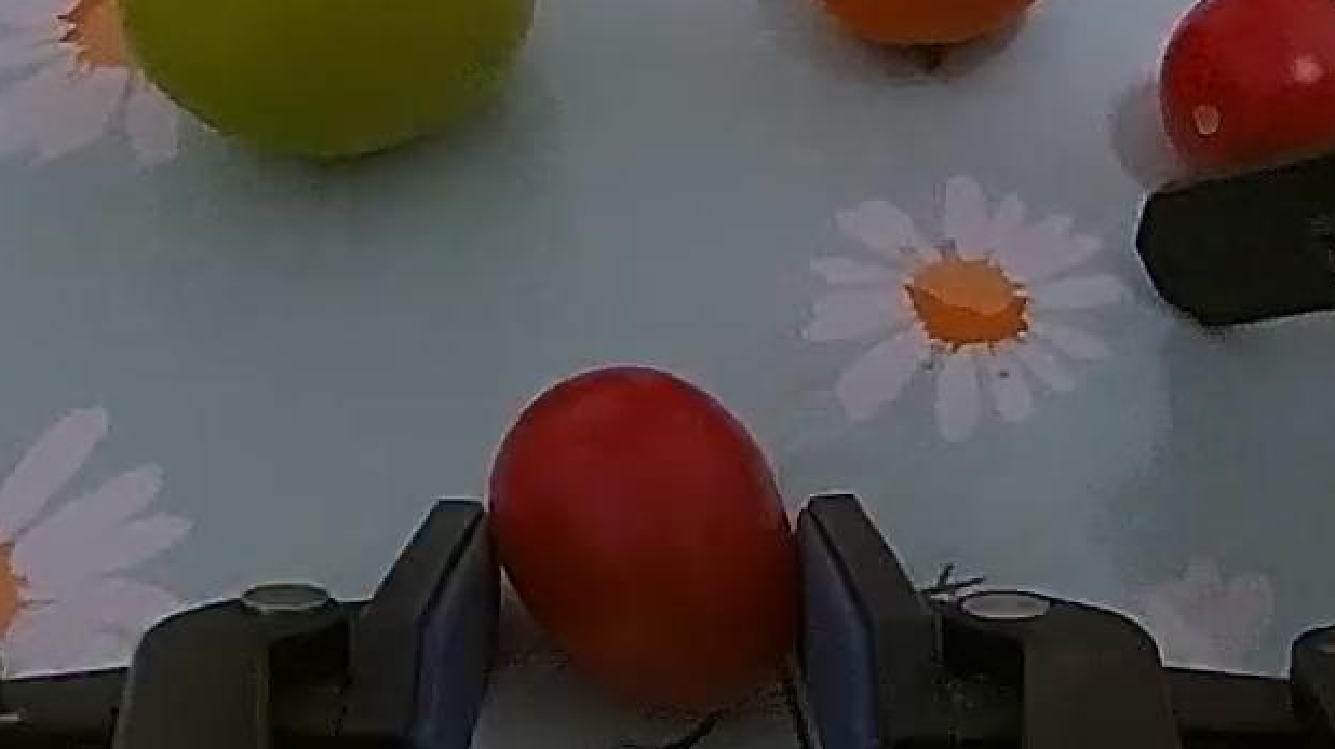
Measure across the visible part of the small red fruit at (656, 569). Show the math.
Physical size ≈ 3.4 cm
Endpoints: (586, 374), (708, 713)
Size in pixels = √((708 − 586)² + (713 − 374)²) = 360 px
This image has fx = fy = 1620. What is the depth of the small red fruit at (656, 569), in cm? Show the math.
Depth = focal length × physical size / size in pixels = 1620 × 3.4 / 360 = 15.3 cm
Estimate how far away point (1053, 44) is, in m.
0.230
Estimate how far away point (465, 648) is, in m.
0.128
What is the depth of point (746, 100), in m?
0.224
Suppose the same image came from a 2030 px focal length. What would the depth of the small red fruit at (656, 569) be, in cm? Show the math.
Depth = focal length × physical size / size in pixels = 2030 × 3.4 / 360 = 19.2 cm
